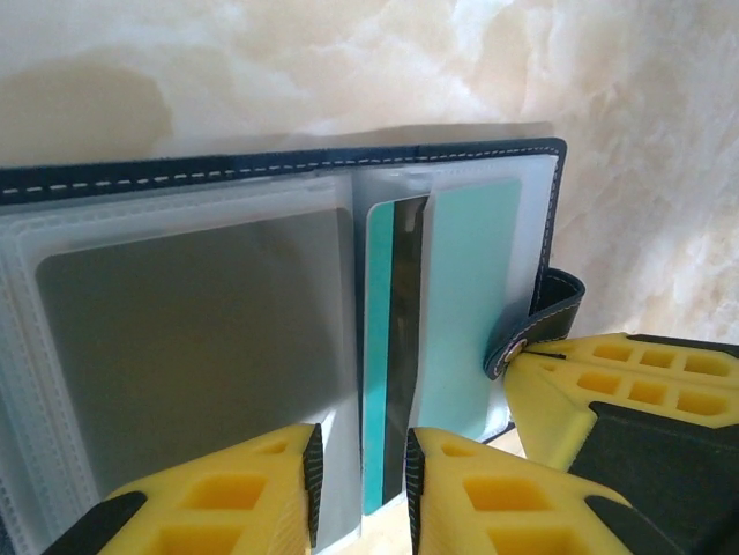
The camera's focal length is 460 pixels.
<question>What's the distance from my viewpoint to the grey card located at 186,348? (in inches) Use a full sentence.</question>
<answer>The grey card located at 186,348 has a depth from the camera of 3.3 in.</answer>
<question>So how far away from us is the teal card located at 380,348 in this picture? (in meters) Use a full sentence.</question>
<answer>The estimated depth of the teal card located at 380,348 from the camera is 0.110 m.</answer>
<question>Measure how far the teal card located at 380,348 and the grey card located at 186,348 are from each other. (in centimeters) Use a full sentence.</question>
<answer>Going straight from the teal card located at 380,348 to the grey card located at 186,348 covers 4.5 cm.</answer>
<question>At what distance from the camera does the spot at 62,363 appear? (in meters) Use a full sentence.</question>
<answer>Looking through the camera, the spot at 62,363 is about 0.074 m away.</answer>
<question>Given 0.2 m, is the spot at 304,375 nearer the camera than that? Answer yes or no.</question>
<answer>Yes.</answer>
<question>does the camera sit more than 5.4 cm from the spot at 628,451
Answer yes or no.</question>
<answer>Yes.</answer>
